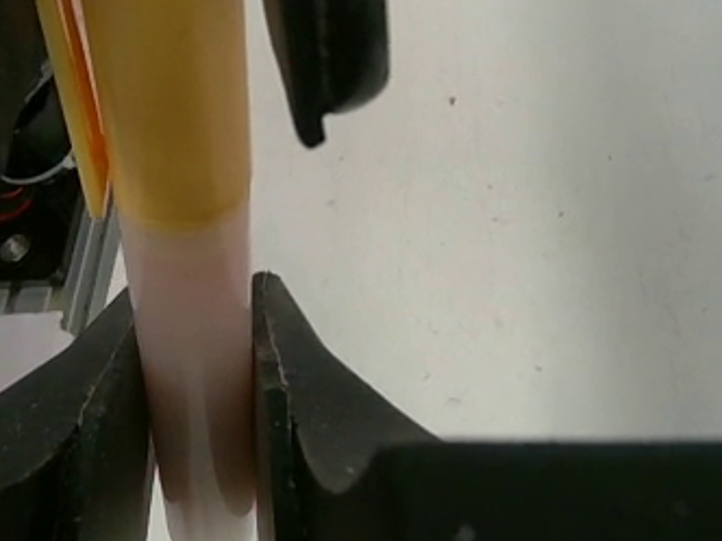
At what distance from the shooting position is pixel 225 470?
125 mm

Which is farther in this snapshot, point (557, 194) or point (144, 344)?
point (557, 194)

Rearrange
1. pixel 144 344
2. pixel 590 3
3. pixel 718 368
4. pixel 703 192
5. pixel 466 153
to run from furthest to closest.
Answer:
pixel 590 3, pixel 466 153, pixel 703 192, pixel 718 368, pixel 144 344

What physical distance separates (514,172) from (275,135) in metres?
0.153

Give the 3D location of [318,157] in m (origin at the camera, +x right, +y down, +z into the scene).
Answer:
(-0.027, -0.072, 0.539)

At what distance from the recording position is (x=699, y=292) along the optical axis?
1.506ft

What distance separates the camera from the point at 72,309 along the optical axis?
0.497 metres

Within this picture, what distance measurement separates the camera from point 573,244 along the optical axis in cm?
48.2

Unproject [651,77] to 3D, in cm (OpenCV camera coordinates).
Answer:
(17.5, -11.8, 53.4)

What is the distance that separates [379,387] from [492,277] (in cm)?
8.8

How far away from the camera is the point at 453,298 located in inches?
18.68

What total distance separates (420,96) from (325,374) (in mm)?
474

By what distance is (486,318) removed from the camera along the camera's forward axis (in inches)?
18.38

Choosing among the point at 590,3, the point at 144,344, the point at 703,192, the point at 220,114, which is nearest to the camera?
the point at 220,114

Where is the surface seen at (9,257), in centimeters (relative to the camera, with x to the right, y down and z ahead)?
(-22.5, -0.8, 52.5)

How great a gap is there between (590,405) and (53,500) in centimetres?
40.4

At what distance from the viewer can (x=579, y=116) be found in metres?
0.526

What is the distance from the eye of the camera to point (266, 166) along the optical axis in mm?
541

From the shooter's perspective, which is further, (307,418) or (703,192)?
(703,192)

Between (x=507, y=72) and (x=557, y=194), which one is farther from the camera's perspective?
(x=507, y=72)

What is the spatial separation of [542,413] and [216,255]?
0.362 metres

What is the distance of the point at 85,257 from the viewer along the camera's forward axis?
20.36 inches

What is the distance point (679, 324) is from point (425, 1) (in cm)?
28.4
